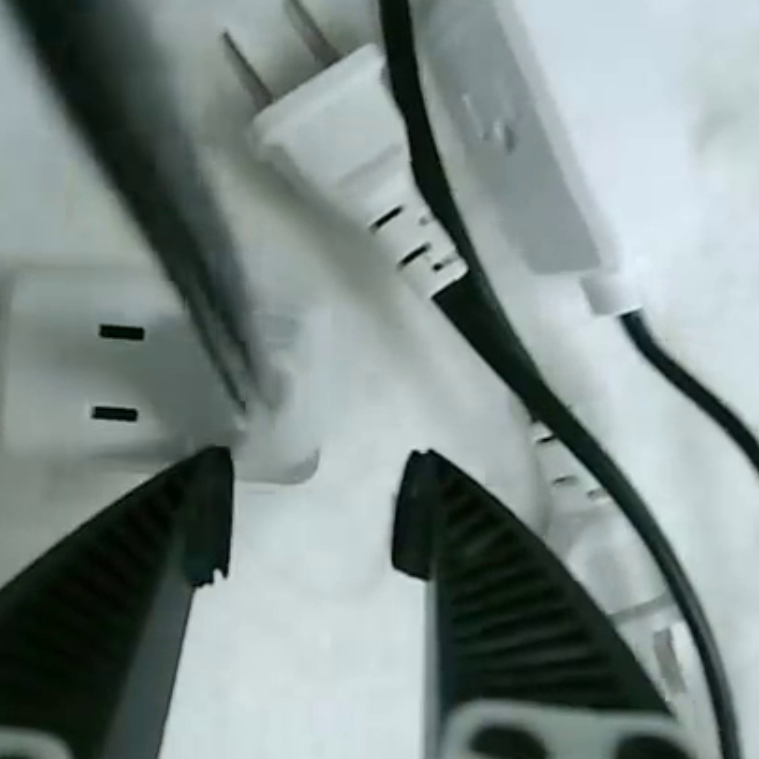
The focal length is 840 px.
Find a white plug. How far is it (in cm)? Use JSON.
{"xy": [540, 44], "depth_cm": 11.3}
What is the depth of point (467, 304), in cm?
13.4
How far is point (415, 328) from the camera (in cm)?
14.5
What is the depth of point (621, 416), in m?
0.147
